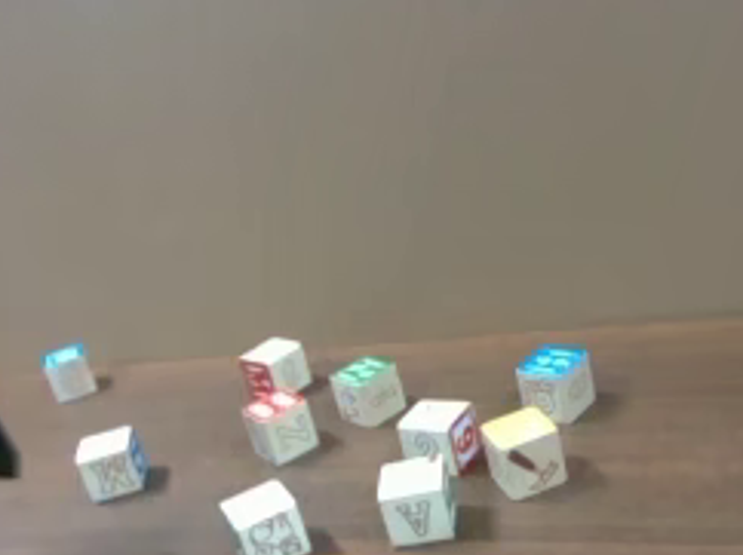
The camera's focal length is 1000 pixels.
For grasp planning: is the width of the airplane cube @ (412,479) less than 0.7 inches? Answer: no
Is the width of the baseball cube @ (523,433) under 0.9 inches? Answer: no
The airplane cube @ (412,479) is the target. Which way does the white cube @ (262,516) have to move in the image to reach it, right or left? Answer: right
